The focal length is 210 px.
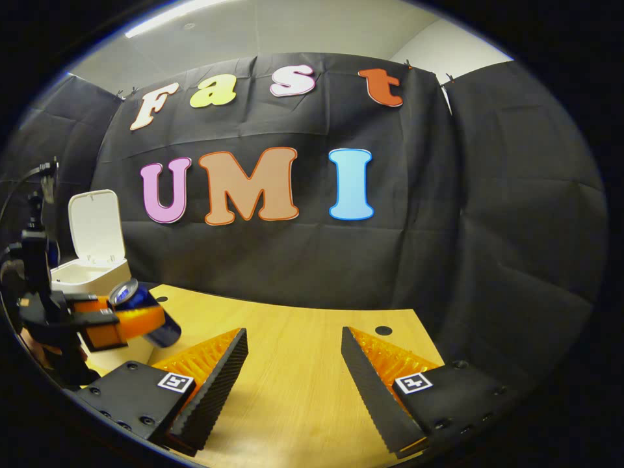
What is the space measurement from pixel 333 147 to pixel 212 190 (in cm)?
45.1

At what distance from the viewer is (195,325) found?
1.551 ft

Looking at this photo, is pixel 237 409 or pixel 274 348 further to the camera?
pixel 274 348

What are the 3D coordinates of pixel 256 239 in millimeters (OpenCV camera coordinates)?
(-187, 18, 709)

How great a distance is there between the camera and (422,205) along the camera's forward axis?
0.690 metres

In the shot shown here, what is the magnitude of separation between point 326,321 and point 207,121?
940 millimetres

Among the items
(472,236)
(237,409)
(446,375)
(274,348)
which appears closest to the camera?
(446,375)

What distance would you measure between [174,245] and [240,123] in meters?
0.598

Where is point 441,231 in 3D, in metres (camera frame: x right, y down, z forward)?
(0.480, -0.022, 0.694)

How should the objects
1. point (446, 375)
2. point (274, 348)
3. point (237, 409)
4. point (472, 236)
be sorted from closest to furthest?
point (446, 375) → point (237, 409) → point (274, 348) → point (472, 236)

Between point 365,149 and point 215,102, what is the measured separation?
2.195 ft

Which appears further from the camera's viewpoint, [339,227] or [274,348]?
[339,227]

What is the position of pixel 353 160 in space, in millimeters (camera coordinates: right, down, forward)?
(143, -286, 683)

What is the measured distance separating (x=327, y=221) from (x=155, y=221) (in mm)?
700

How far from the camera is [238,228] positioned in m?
0.708

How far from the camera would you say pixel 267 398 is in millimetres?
254

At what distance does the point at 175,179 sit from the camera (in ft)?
2.307

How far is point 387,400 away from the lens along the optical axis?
5.8 centimetres

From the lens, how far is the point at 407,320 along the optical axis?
54.0 cm

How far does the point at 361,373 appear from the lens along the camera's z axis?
9.3cm

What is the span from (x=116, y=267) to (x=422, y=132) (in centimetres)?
102.3

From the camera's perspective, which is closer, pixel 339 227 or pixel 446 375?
pixel 446 375

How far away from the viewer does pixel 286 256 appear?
2.331ft
